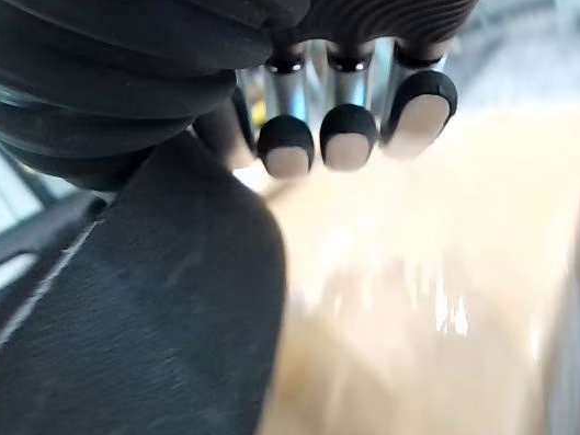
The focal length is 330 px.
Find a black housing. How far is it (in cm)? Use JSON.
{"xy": [118, 316], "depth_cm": 6.7}
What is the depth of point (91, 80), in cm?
5.0
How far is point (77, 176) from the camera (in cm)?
7.0
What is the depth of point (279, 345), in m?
0.091
